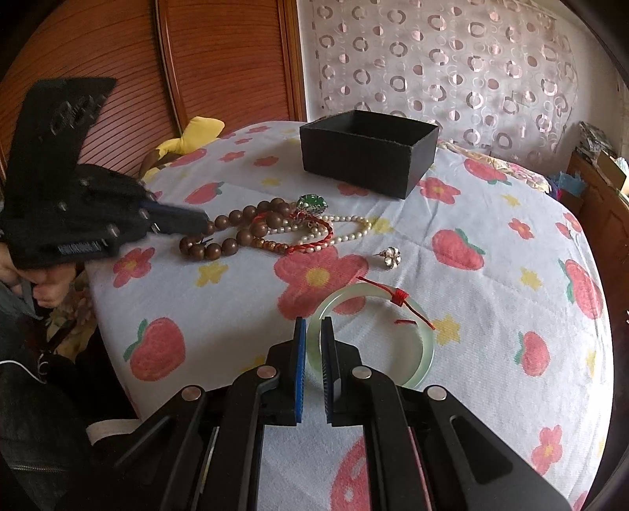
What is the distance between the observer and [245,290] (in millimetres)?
161

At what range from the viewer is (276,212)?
19.8 centimetres

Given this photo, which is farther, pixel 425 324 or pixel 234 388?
pixel 425 324

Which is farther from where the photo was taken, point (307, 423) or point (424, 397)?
point (307, 423)

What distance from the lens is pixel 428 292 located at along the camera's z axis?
0.149 metres

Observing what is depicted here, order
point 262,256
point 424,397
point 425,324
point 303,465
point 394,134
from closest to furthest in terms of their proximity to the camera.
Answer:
point 424,397
point 303,465
point 425,324
point 262,256
point 394,134

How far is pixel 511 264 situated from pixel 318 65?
236.9 centimetres

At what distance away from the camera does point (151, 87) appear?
1.774 feet

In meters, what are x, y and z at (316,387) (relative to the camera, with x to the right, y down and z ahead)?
(0.001, 0.063, 0.114)

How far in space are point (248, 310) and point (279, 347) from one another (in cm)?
6.1

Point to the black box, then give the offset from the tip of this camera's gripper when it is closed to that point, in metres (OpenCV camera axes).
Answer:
(366,157), offset (0.050, -0.140, 0.084)

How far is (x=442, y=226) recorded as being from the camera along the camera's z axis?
194mm

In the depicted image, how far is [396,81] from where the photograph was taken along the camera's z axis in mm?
1465

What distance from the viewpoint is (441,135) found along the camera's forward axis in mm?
1601

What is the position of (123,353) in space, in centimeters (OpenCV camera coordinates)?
(-13.7, 6.3, 12.6)

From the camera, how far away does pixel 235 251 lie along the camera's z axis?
0.185 meters

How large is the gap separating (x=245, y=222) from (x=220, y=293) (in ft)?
0.259

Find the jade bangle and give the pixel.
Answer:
(427, 346)

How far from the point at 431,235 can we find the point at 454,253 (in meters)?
0.026
